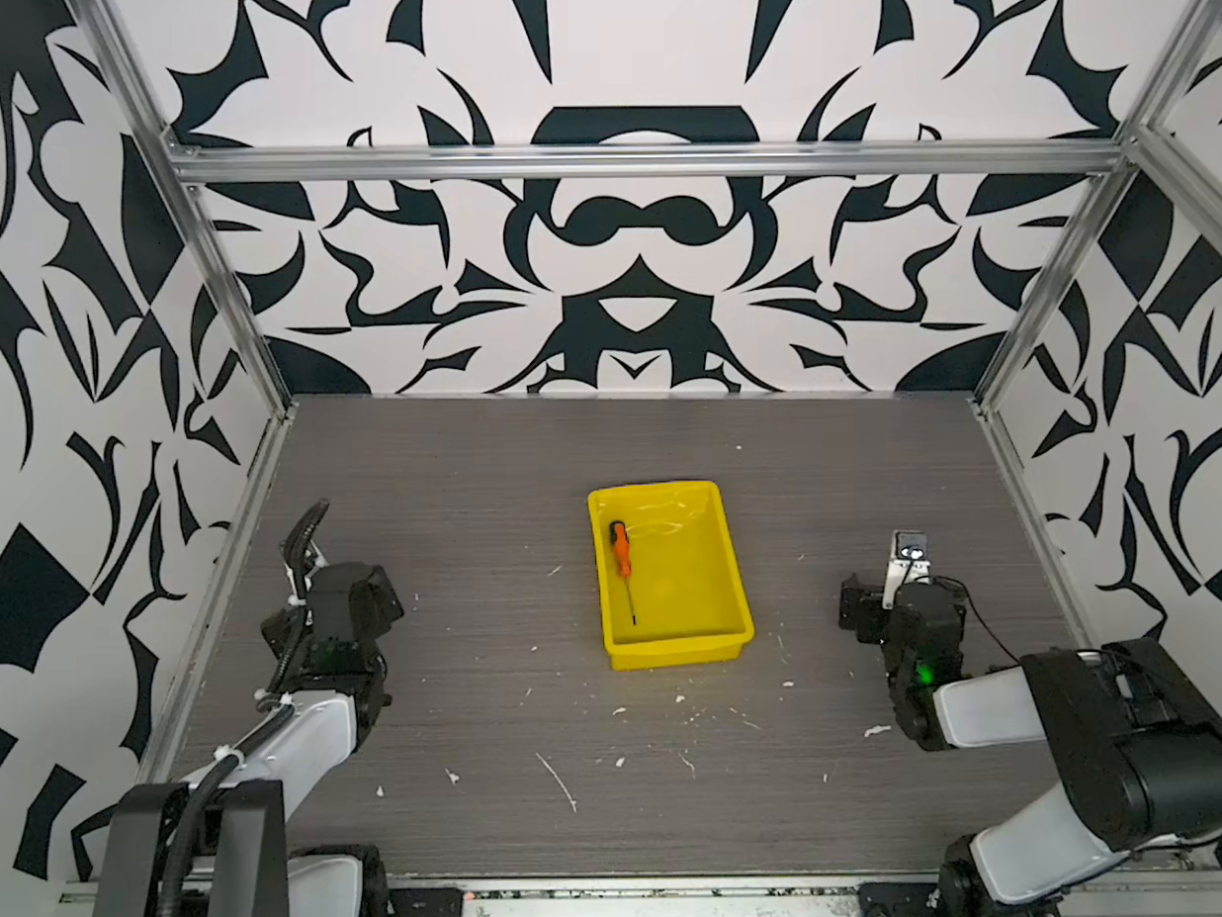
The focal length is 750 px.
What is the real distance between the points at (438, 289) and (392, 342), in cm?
12.9
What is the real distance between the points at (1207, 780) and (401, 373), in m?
1.119
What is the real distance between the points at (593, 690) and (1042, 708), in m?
0.518
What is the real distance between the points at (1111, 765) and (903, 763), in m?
0.426
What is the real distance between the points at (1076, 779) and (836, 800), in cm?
38.8
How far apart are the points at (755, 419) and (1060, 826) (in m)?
0.791
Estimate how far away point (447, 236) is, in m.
1.064
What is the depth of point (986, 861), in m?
0.647
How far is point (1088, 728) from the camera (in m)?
0.483
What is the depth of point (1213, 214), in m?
0.791
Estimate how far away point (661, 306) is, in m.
1.154
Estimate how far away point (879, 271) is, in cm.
111.4
